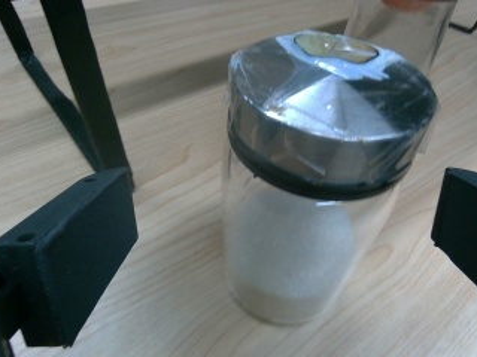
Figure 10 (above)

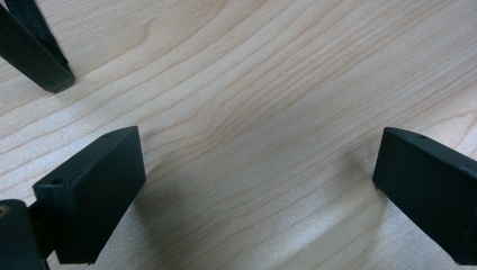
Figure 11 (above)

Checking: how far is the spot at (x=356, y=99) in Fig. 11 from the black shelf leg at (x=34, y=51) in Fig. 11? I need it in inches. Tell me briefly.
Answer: They're about 6.3 inches apart.
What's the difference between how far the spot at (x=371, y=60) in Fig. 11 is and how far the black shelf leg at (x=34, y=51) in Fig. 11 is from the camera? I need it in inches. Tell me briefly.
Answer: Depth difference is 1.4 inches.
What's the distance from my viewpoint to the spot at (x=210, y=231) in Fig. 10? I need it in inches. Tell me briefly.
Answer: 9.6 inches, roughly.
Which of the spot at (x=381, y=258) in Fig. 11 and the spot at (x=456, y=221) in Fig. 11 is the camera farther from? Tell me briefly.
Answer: Probably the spot at (x=381, y=258) in Fig. 11.
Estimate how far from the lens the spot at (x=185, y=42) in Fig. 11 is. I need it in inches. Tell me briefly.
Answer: 5.9 inches or so.
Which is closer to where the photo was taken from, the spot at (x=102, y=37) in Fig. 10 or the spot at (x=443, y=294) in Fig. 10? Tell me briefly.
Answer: I'd say the spot at (x=443, y=294) in Fig. 10.
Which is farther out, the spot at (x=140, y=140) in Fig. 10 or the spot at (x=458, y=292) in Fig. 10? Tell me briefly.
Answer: The spot at (x=140, y=140) in Fig. 10 is farther.
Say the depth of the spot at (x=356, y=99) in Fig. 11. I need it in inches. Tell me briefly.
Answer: About 5.3 inches.
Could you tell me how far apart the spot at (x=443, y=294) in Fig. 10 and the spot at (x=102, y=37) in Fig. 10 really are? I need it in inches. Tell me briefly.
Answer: Straight line: 19.4 inches.
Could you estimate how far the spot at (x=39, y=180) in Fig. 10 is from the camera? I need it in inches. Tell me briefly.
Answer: Around 10.7 inches.
